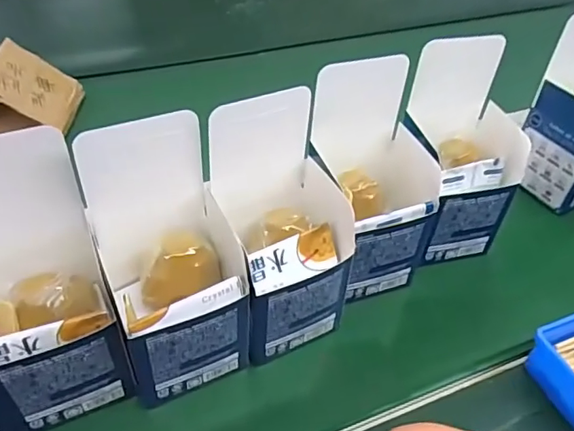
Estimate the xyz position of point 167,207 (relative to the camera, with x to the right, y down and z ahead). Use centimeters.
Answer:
(-8.5, -0.6, 36.8)

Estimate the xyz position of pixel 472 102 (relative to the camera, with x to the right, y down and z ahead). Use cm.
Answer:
(17.1, -10.4, 48.0)

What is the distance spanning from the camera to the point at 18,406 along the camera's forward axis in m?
0.332

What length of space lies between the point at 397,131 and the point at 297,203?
110mm

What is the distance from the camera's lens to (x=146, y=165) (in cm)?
34.3

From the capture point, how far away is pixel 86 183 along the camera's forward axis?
0.329m

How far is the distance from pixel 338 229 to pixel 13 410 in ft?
0.824

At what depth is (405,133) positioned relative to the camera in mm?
431

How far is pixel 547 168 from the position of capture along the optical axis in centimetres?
54.1

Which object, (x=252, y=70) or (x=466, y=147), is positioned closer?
(x=466, y=147)

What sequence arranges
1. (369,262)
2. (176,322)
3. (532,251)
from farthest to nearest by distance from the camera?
(532,251) > (369,262) > (176,322)

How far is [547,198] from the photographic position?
55.3 centimetres

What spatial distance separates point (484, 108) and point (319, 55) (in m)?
0.324

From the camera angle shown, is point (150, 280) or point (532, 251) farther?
point (532, 251)

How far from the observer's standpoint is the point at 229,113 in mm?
341

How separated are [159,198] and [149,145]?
1.70 inches

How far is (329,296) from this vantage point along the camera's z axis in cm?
39.0

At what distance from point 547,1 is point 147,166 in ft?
3.120

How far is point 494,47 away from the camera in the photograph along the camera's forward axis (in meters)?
0.444

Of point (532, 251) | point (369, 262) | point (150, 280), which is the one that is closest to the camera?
point (150, 280)

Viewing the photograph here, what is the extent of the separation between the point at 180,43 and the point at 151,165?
569 mm

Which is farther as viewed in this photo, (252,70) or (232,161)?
(252,70)

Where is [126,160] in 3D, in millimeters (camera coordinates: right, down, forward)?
(-104, -35, 334)
